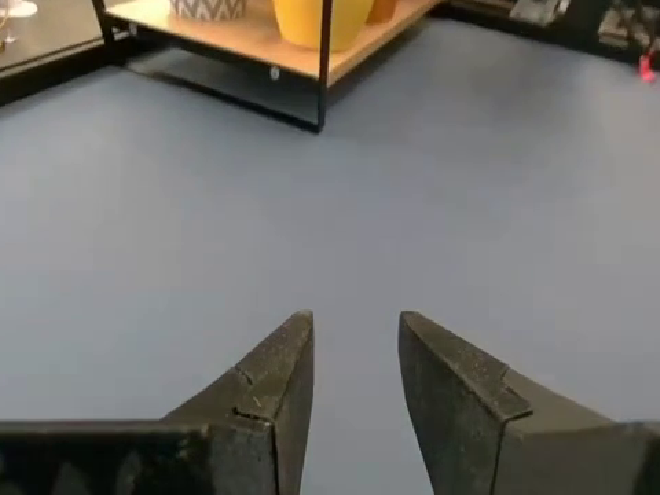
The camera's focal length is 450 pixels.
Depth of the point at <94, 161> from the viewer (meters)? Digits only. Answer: 0.281
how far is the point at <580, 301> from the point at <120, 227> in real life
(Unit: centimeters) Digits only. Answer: 25.4
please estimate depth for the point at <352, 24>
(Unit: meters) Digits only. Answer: 0.342
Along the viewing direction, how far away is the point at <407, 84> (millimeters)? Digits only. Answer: 431
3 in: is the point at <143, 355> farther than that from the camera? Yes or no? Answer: yes
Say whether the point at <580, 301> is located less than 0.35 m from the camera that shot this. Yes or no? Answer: yes
